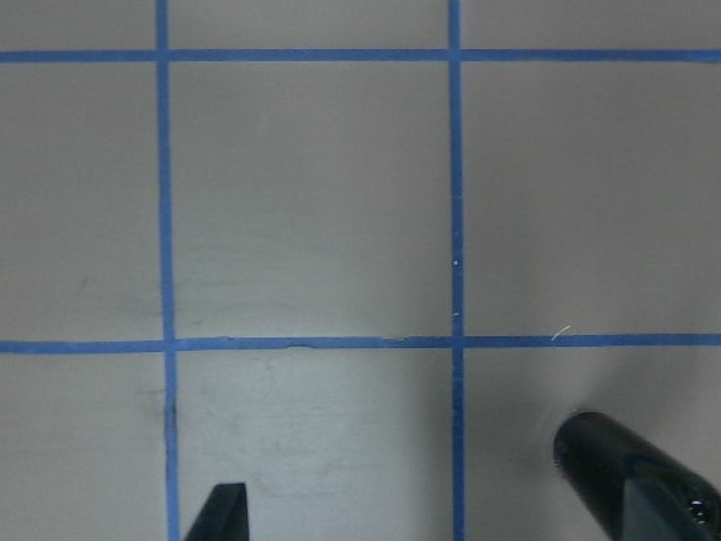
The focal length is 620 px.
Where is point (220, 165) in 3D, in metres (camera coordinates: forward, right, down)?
(0.514, -0.116, -0.087)

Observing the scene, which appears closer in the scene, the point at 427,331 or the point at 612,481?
the point at 612,481

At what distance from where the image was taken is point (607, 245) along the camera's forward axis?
1.662ft

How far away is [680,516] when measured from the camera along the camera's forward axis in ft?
0.402

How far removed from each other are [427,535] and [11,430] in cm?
36.0

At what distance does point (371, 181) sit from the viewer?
0.511 metres

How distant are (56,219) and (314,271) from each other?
21.7 centimetres

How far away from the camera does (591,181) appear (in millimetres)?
505

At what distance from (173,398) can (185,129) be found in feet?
0.733

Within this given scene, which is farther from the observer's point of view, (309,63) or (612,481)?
(309,63)

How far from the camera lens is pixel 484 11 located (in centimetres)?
50.4

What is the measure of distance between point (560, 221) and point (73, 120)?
41.1 centimetres

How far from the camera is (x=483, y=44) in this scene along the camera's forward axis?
1.656ft

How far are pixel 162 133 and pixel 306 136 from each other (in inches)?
4.65

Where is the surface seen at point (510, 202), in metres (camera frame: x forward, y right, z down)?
(0.508, 0.125, -0.057)

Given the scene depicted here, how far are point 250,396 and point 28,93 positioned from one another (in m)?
0.310

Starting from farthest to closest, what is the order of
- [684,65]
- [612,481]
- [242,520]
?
[684,65] > [612,481] > [242,520]

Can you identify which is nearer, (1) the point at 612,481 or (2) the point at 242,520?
(2) the point at 242,520

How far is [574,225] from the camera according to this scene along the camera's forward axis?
1.663 feet

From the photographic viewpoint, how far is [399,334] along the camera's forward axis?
1.686 feet

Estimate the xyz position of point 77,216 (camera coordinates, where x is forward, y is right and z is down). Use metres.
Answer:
(0.518, -0.233, -0.045)

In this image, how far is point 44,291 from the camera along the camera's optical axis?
20.51 inches

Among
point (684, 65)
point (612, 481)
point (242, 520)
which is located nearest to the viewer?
point (242, 520)
